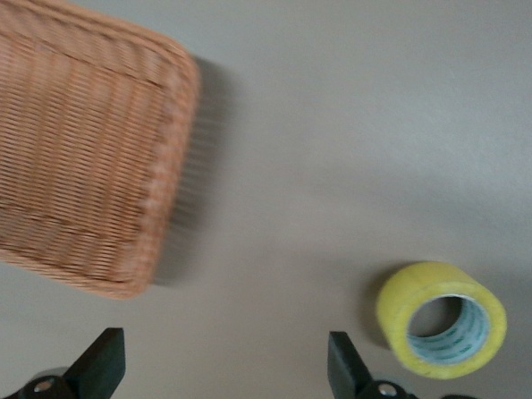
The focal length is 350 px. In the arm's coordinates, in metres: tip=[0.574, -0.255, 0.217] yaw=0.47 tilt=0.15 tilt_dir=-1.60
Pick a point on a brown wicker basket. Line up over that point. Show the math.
Brown wicker basket: pixel (67, 171)
Spot straight below the gripper: (253, 232)
Offset right in the image ≈ -0.199 m
Offset up in the image ≈ 0.069 m
Image right, in the arm's axes = (cos(yaw), sin(yaw)) = (cos(0.47), sin(0.47)) = (0.892, 0.453)
Image up, in the arm's axes = (-sin(yaw), cos(yaw)) = (-0.453, 0.892)
Move = offset right × image right + offset up × image up = -0.199 × (0.892, 0.453) + 0.069 × (-0.453, 0.892) = (-0.209, -0.029) m
Goal = tip + move = (0.574, -0.255) + (-0.209, -0.029) = (0.365, -0.284) m
Length of the move = √((-0.209)² + (-0.029)²) = 0.211 m
Lined up before moving (within 0.02 m)? 0.211 ≥ 0.02, so no
